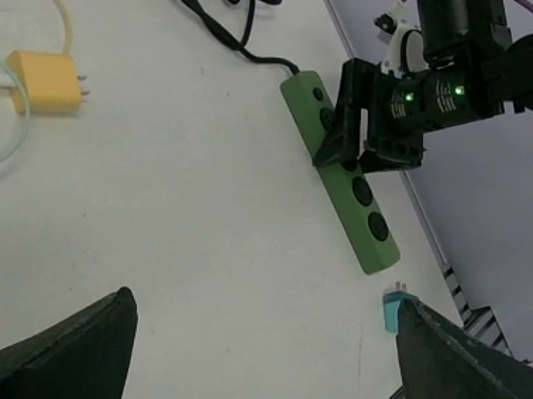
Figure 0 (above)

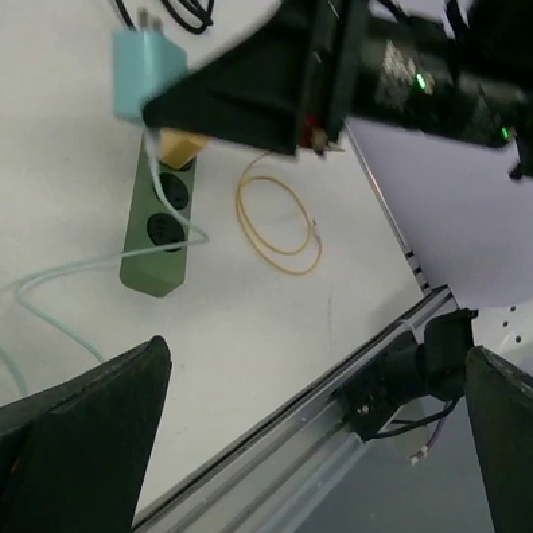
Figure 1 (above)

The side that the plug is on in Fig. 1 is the left.
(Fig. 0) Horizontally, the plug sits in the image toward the left.
